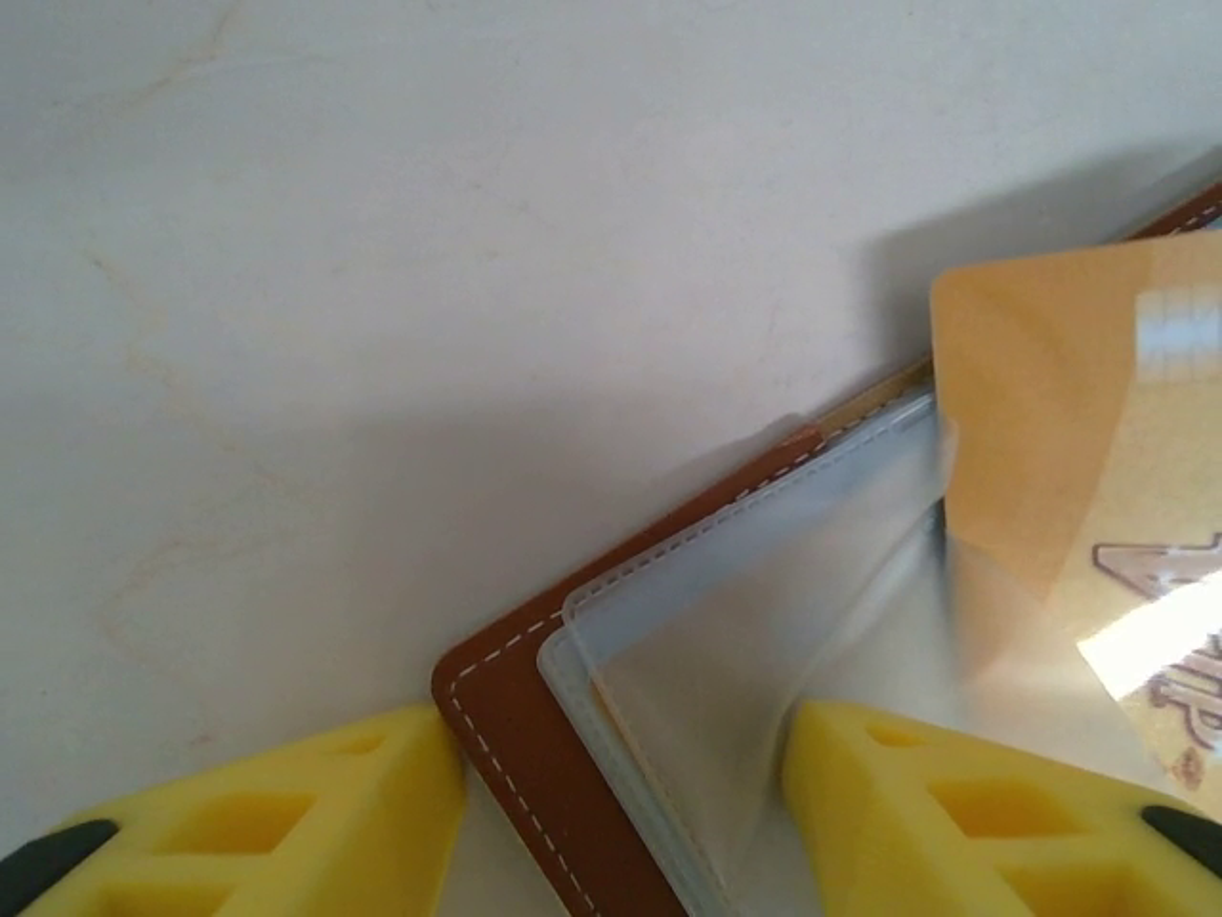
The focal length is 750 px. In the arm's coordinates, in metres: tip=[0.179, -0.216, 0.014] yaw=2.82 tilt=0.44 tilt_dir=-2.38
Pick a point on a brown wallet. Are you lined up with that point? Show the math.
Brown wallet: pixel (493, 698)
Where the gripper would land: (624, 737)
Offset right in the picture ≈ -0.016 m
Offset up in the picture ≈ 0.007 m
Picture right, in the arm's axes = (cos(yaw), sin(yaw)) = (cos(2.82), sin(2.82)) = (-0.949, 0.316)
Picture up, in the arm's axes = (-sin(yaw), cos(yaw)) = (-0.316, -0.949)
Move = offset right × picture right + offset up × picture up = -0.016 × (-0.949, 0.316) + 0.007 × (-0.316, -0.949) = (0.013, -0.012) m
Goal = tip + move = (0.179, -0.216) + (0.013, -0.012) = (0.192, -0.228) m
Distance to move = √(0.013² + (-0.012)²) = 0.018 m
Lined up (within 0.02 m)? 0.018 < 0.02, so yes
